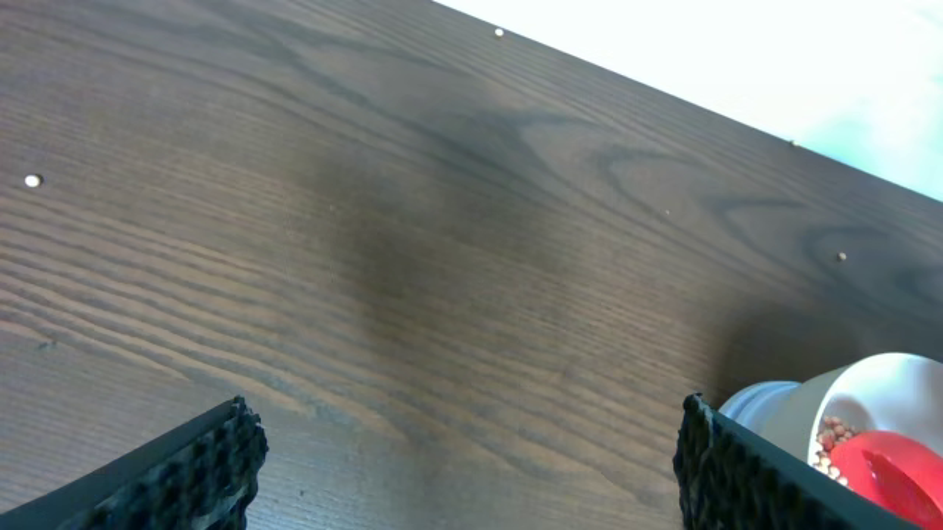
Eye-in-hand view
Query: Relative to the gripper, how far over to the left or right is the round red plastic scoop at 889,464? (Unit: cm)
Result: I'd say 23.8 cm right.
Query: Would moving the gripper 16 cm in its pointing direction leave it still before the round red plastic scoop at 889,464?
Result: No
